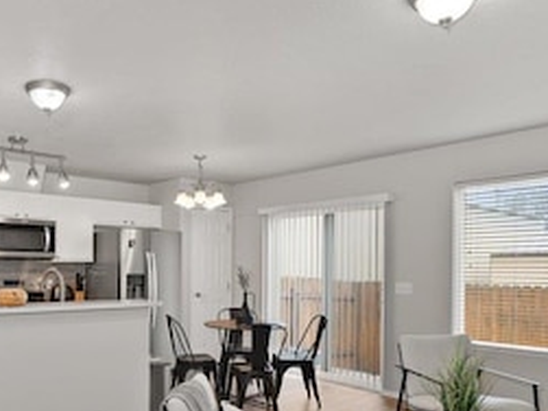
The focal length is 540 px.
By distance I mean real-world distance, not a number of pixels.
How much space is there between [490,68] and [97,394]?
3319 millimetres

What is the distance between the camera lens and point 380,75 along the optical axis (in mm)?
4018

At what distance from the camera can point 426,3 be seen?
2.79 metres

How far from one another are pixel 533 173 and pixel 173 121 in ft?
10.8

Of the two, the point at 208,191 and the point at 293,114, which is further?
the point at 208,191

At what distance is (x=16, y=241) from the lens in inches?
221

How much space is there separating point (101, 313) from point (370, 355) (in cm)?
410

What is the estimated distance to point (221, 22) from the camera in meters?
3.04

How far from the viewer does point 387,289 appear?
21.1 feet

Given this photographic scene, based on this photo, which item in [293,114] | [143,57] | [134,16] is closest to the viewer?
[134,16]

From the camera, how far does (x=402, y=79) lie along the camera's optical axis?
163 inches

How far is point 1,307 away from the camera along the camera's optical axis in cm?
285

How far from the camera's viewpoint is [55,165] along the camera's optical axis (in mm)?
6550

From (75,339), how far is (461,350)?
11.1 feet

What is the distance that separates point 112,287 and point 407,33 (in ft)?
15.7

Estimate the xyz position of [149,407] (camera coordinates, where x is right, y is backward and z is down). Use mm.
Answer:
(-905, -3621, 1462)

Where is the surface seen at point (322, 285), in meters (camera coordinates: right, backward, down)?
(0.55, -7.19, 1.08)

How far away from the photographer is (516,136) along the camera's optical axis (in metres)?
5.74

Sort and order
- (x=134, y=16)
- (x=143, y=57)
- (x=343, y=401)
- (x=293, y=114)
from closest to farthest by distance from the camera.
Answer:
1. (x=134, y=16)
2. (x=143, y=57)
3. (x=293, y=114)
4. (x=343, y=401)

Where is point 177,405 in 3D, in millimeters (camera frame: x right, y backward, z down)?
(-435, -2265, 896)

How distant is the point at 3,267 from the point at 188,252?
254cm

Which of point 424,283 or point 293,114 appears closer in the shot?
point 293,114

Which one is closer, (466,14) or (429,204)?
(466,14)
